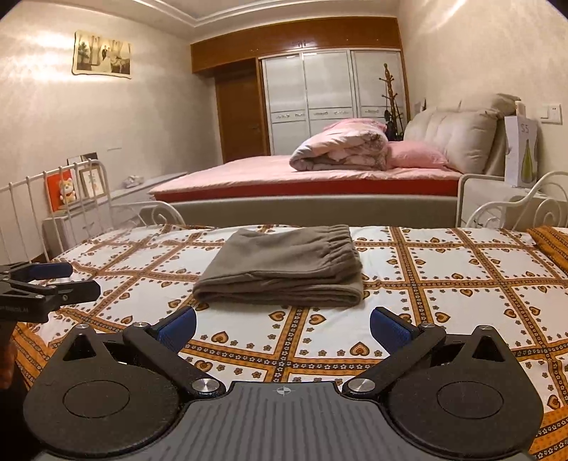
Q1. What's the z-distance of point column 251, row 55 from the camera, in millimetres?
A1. Maybe 3414 millimetres.

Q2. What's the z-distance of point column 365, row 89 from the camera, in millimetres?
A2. Maybe 3277 millimetres.

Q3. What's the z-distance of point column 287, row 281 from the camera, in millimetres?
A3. Maybe 431 millimetres.

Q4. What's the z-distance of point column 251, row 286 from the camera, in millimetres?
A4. Maybe 431 millimetres.

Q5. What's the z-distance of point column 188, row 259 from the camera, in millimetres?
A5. Maybe 649 millimetres.

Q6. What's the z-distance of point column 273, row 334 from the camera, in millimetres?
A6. Maybe 369 millimetres.

